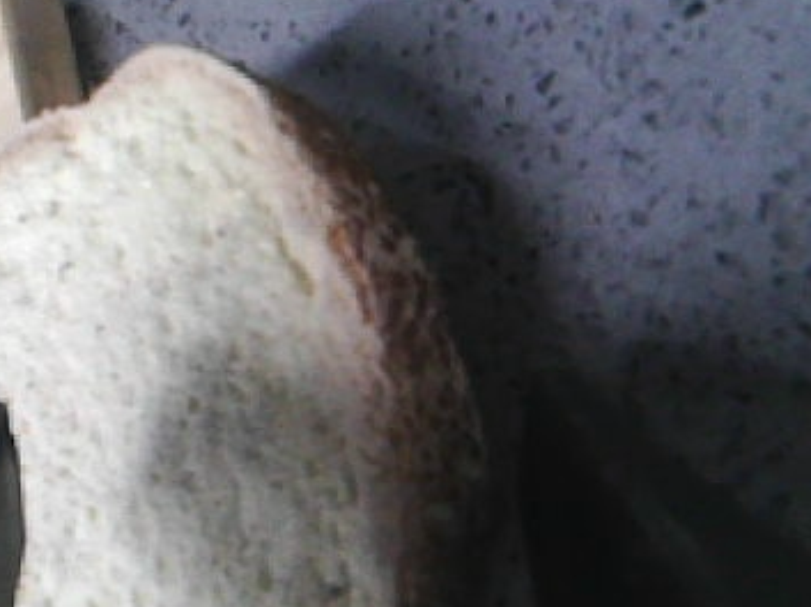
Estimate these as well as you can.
Q1. What is the fingertip distance to the bread located at (189, 293) in centimetres? Round it.
A1. 3 cm.

